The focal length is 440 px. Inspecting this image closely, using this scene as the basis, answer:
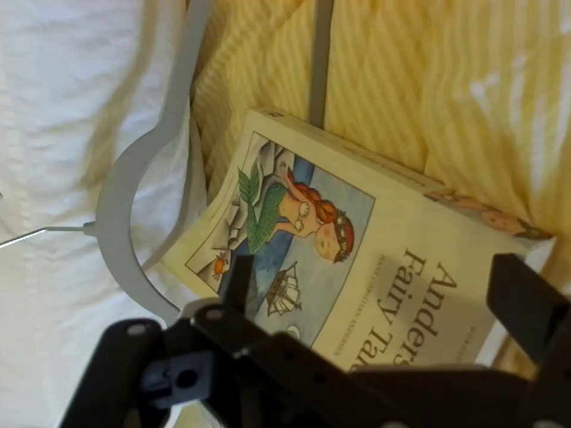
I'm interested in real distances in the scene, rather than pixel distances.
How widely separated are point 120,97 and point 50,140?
0.048m

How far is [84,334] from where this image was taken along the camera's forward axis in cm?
31.4

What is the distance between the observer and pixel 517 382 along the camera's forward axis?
9.2cm

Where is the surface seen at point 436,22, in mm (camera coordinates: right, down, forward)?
(68, -86, 195)

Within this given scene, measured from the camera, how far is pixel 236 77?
0.309 metres

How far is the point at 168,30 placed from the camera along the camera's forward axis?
287mm

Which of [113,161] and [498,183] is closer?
[498,183]

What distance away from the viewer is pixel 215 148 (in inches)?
14.00

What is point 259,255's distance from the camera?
10.57 inches

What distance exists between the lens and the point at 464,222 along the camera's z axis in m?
0.178

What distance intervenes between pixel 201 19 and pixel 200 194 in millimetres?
146

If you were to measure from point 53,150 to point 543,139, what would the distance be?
258mm

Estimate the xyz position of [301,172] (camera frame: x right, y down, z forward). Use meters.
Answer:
(0.009, -0.023, 0.243)

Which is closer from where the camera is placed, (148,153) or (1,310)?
(148,153)

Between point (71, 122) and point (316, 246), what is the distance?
164mm

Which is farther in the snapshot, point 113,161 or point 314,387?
point 113,161

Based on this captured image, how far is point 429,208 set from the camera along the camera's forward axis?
18.9 cm
